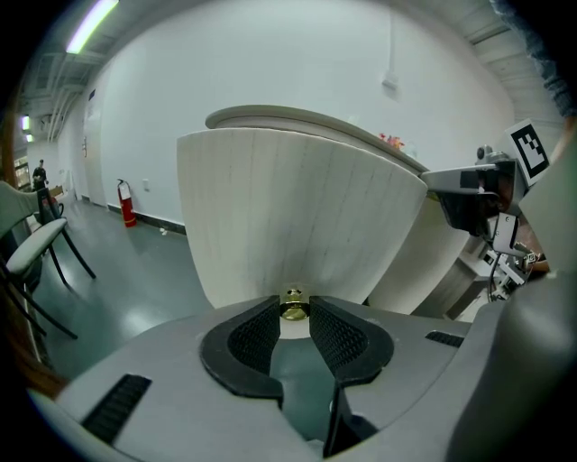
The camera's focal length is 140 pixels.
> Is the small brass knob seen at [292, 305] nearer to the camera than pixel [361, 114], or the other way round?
the small brass knob seen at [292, 305]
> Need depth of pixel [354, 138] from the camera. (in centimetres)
It's 18.1 centimetres away.
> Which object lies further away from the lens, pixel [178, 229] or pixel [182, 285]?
My answer is pixel [178, 229].
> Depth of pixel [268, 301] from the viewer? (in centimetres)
Roughly 9.7 centimetres from the viewpoint.
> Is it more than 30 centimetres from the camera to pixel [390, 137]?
yes
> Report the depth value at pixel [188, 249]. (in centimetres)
Depth: 89.9 centimetres.
